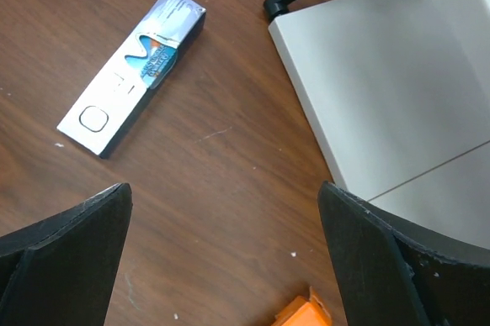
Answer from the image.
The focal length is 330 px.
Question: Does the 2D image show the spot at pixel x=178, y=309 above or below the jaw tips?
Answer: below

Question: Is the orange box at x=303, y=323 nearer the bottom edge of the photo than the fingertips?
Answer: yes

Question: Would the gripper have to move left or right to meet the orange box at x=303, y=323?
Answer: right

